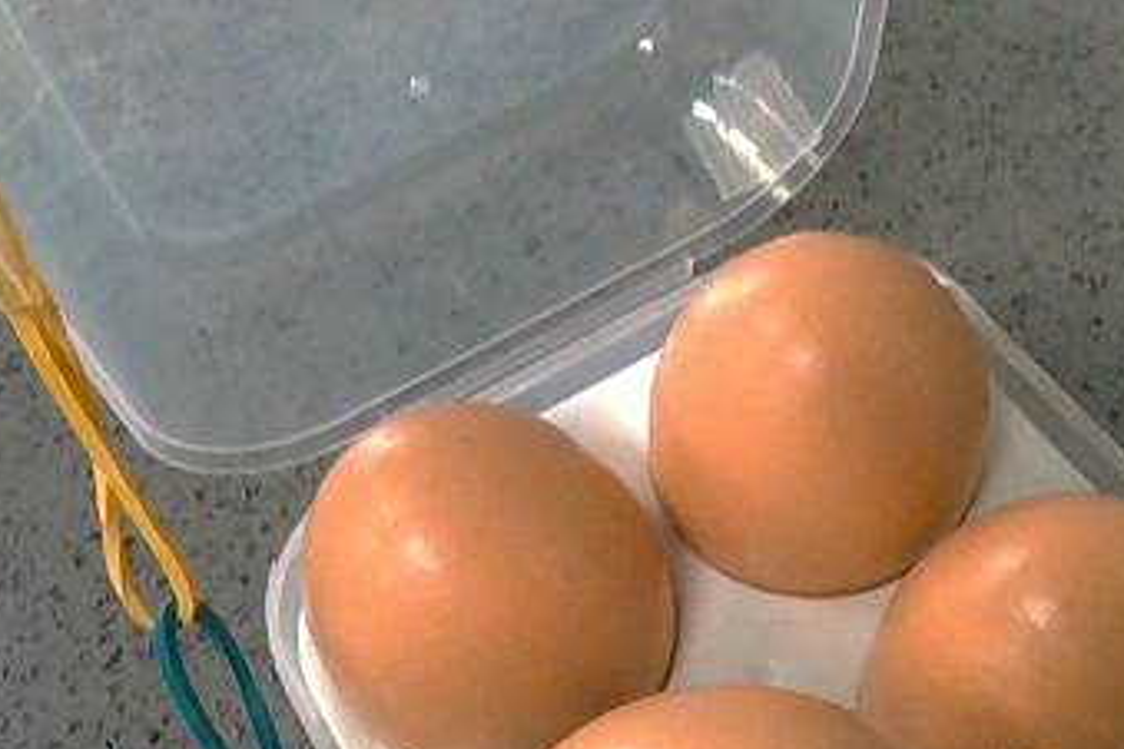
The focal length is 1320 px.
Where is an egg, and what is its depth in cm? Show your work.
Pixel: (492, 608)
Endpoints: (333, 679), (626, 484)
Apparent size = sqrt((626 - 333)**2 + (679 - 484)**2) = 352 px
Physical size ~ 4.1 cm
Depth = focal length * physical size / apparent size = 1320 * 4.1 / 352 = 15.4 cm
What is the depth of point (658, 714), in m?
0.092
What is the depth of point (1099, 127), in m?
0.244
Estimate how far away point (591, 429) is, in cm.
17.6
